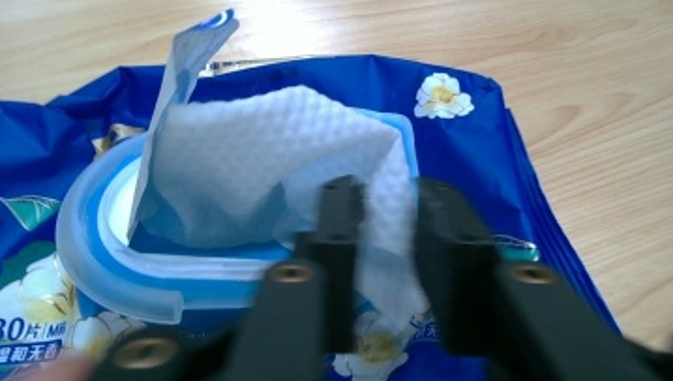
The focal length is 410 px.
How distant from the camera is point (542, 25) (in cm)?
26.4

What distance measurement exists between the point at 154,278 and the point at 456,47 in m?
0.216

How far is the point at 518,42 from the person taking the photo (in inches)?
9.92

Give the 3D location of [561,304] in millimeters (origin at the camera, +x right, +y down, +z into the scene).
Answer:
(36, 18, 63)

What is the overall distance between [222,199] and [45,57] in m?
0.187

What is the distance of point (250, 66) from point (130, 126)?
70 mm

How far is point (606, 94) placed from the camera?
0.740ft

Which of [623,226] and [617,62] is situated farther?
[617,62]

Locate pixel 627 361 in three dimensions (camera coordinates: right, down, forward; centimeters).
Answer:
(3.7, 2.2, 5.0)

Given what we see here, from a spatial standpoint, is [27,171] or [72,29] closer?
[27,171]

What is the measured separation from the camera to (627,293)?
0.510 ft

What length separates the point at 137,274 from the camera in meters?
0.101

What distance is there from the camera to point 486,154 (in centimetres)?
18.3

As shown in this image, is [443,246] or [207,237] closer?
[443,246]

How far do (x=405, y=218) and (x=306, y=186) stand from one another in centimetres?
3.0

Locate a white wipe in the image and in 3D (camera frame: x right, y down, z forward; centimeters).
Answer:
(267, 158), at (-1.8, -0.8, 10.8)

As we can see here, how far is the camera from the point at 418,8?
10.63 inches

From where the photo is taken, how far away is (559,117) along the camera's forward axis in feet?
0.700
